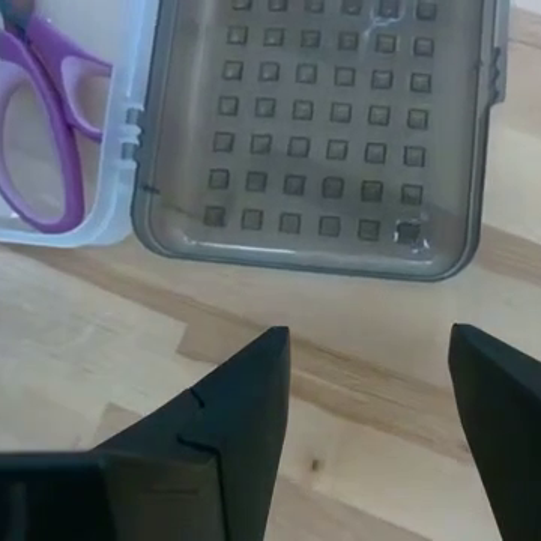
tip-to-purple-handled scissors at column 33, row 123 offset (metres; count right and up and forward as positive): (-0.151, 0.041, 0.140)
